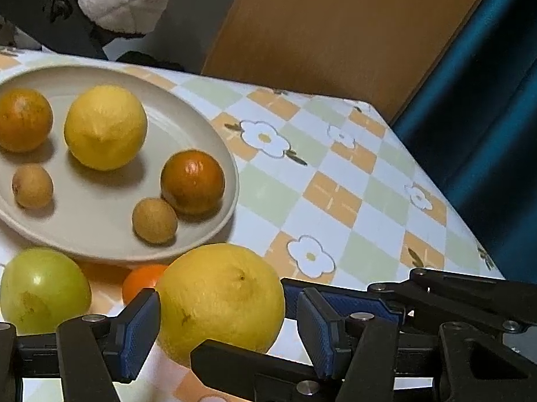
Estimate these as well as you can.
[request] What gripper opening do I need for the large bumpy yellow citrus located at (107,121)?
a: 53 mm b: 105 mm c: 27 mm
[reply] a: 53 mm
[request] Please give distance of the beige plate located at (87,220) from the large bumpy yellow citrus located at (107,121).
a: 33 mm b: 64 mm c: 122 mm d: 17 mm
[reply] b: 64 mm
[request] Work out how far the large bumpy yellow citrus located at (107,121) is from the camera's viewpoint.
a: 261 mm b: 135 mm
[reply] a: 261 mm
